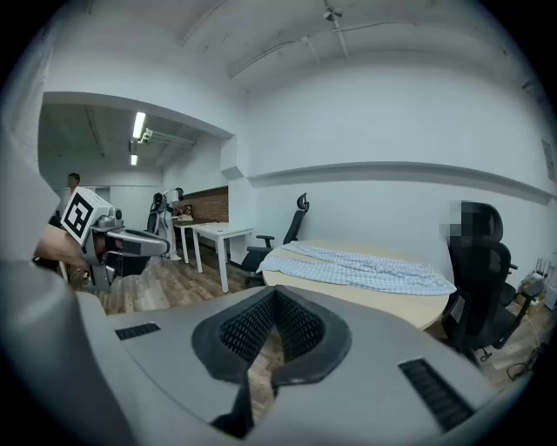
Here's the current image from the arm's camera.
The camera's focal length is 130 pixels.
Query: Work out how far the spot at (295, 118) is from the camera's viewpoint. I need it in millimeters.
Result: About 1416 mm.
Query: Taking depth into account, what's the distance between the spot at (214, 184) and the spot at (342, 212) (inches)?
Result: That's roughly 93.9 in.
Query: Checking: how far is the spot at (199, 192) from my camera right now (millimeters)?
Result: It's roughly 2902 mm from the lens.
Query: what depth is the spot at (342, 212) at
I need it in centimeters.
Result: 137.2 cm or so.
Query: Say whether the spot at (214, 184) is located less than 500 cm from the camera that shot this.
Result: Yes.
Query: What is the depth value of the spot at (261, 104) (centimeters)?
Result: The camera is 166.6 cm from the spot at (261, 104).
